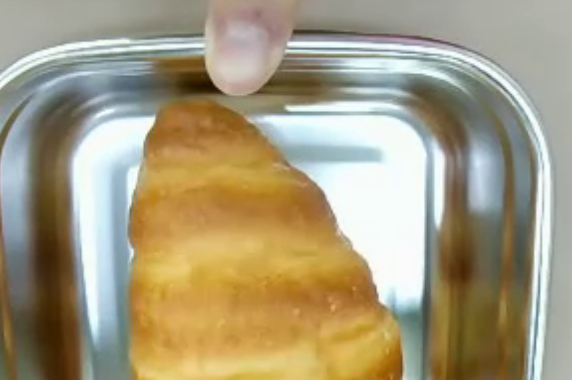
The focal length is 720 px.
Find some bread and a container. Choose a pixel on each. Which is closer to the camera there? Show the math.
Bread: pixel (264, 339), depth ≈ 16.0 cm
Container: pixel (415, 134), depth ≈ 18.9 cm
Comparison: 16.0 < 18.9
Answer: bread
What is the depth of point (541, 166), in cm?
14.2
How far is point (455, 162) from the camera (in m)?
0.187
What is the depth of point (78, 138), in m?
0.183
